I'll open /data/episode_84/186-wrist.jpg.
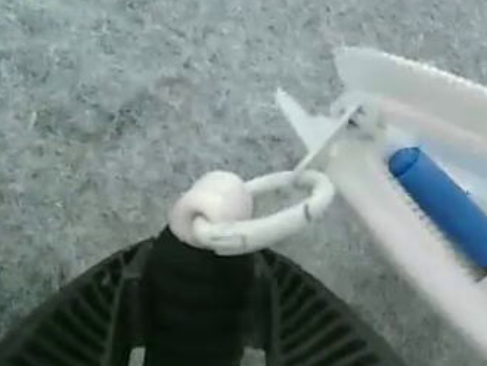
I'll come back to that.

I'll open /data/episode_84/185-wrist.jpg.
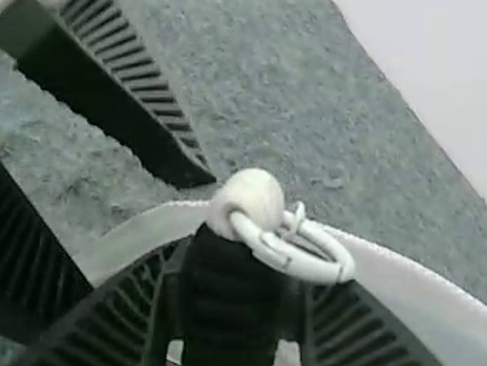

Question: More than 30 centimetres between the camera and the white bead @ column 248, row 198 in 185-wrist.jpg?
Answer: No.

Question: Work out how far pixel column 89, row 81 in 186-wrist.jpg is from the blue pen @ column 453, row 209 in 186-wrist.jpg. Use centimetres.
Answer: roughly 14.0 centimetres

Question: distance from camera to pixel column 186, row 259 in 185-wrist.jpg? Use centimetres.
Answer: It's about 12.1 centimetres away.

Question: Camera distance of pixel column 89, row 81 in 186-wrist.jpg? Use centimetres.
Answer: Estimated at 24.7 centimetres.

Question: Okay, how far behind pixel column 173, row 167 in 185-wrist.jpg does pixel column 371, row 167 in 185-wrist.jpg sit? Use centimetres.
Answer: Pixel column 371, row 167 in 185-wrist.jpg sits 32.9 centimetres further back.

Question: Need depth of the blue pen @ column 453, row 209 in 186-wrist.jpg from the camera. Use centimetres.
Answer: Somewhere near 17.7 centimetres.

